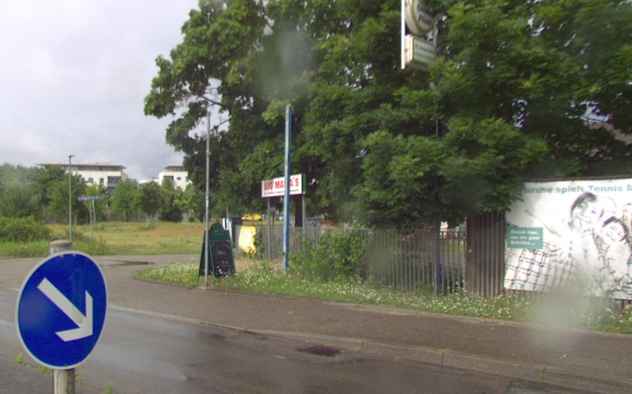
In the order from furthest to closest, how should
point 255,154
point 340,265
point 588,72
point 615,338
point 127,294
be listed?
point 255,154 → point 340,265 → point 127,294 → point 588,72 → point 615,338

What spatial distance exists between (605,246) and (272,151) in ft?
31.0

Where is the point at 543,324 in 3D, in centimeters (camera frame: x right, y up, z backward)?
(283, -157, -811)

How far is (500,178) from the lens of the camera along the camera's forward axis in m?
10.1

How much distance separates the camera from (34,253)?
29507mm

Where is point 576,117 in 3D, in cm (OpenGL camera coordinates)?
(495, 148, -1258)

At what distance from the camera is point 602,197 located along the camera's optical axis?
31.0 ft

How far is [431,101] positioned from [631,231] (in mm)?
3398

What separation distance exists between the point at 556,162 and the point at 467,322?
132 inches

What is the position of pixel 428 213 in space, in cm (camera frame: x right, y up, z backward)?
(183, -27, -1039)

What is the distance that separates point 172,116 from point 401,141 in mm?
11422

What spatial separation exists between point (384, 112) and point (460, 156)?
6.03 feet

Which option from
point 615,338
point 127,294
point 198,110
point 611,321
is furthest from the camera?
point 198,110

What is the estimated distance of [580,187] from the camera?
9.60 metres

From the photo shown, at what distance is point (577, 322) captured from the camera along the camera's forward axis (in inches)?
325

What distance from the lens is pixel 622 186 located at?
929 centimetres

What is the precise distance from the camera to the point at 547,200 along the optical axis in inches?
391

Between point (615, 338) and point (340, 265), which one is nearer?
point (615, 338)

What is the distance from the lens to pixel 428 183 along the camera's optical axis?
9891 millimetres

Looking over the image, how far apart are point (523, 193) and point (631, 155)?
2406 millimetres

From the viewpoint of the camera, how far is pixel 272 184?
16.9 meters

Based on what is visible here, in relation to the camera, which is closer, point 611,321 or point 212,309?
point 611,321

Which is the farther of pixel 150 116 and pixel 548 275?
pixel 150 116
